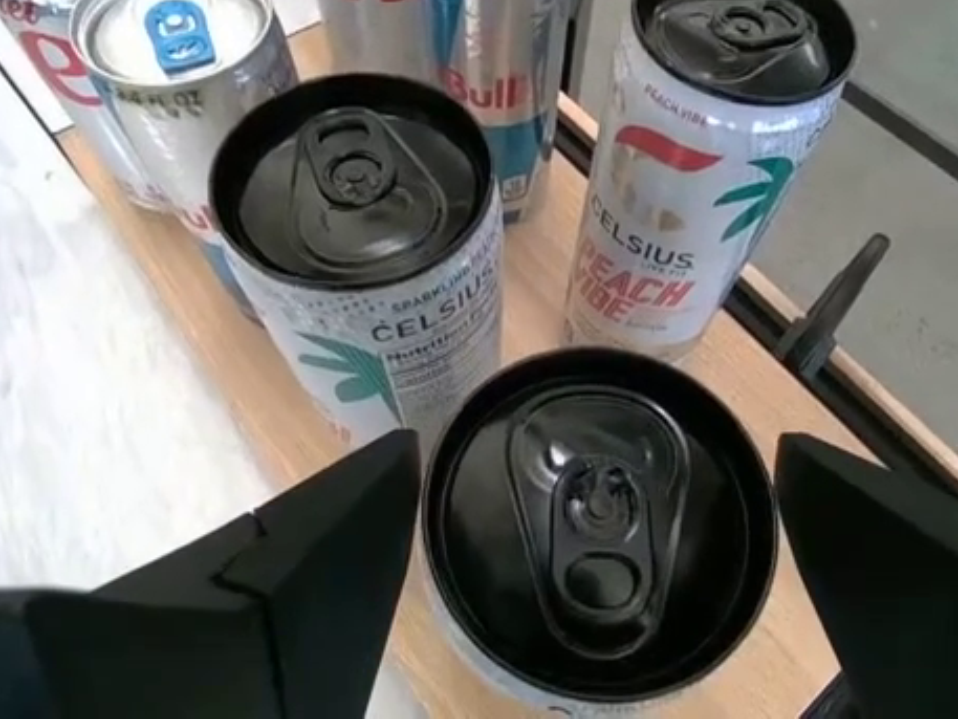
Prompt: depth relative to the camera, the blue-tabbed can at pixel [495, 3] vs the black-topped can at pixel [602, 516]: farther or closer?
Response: farther

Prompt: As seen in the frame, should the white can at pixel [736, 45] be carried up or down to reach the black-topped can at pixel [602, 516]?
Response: down

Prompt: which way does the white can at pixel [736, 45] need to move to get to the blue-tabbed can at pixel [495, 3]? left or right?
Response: left

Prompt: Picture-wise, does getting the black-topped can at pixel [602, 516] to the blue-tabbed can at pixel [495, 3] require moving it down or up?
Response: up

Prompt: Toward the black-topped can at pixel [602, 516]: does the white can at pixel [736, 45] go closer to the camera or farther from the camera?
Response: closer

